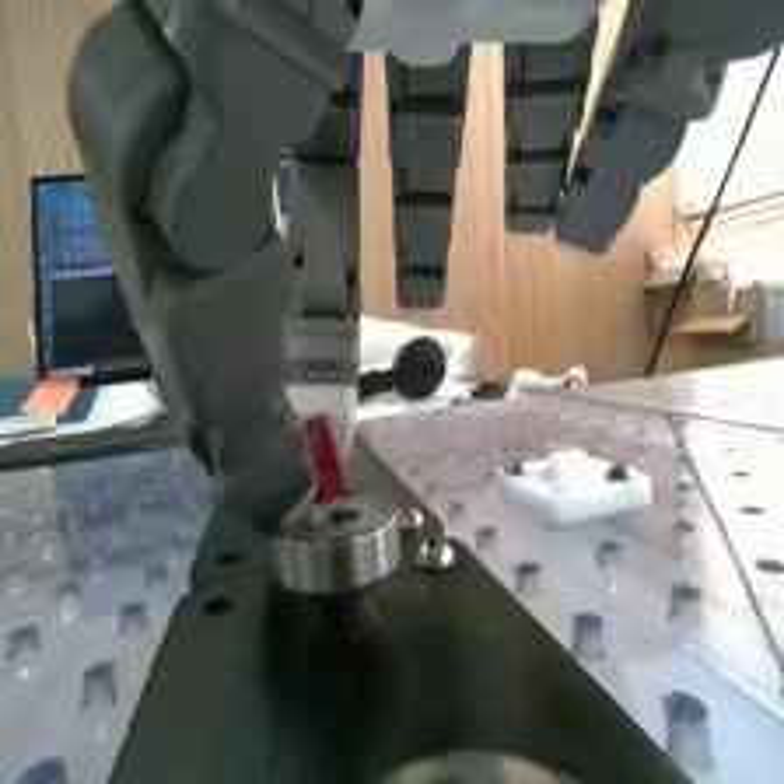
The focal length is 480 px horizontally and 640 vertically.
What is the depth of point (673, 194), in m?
3.19
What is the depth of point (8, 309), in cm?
235.4
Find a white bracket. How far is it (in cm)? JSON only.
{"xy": [575, 488], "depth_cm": 15.4}
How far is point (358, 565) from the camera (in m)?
0.08
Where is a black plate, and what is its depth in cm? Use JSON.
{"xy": [376, 673], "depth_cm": 7.7}
